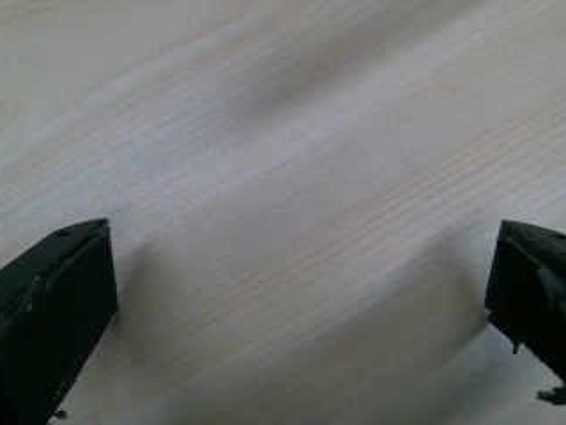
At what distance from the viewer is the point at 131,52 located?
0.119 metres

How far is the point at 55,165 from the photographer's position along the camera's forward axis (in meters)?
0.112

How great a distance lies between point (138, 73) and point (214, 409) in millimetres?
101

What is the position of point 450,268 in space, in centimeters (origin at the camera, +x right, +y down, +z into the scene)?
(4.7, 1.6, 11.0)

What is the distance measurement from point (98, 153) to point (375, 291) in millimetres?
91

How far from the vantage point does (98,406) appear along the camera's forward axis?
10.0 cm

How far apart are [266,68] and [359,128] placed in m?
0.035

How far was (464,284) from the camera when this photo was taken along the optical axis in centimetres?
10.9

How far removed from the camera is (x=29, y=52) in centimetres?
11.8

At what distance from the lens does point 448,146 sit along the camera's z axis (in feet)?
0.382

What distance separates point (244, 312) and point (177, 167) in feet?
0.152

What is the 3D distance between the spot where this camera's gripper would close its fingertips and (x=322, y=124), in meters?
0.035

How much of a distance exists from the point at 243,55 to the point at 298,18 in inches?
0.85

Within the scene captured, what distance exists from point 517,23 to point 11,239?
0.168 metres

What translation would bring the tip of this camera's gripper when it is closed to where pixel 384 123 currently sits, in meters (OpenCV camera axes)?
(0.026, -0.034, 0.003)

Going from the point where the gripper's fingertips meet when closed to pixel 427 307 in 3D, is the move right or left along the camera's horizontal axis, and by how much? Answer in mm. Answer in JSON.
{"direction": "right", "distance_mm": 35}

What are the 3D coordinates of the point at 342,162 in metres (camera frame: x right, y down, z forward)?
(0.017, -0.015, 0.115)

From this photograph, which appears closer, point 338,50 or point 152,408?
point 152,408

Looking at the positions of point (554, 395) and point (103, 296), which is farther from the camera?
point (554, 395)

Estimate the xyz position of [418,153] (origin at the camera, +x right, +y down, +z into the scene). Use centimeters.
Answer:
(4.0, -1.8, 11.6)

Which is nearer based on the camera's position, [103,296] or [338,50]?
[103,296]

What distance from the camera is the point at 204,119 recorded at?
0.116m

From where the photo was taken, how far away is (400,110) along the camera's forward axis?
118mm

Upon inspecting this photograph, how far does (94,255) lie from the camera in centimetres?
7.9

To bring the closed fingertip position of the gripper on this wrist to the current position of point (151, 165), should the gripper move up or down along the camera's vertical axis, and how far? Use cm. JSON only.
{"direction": "up", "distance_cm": 2.1}
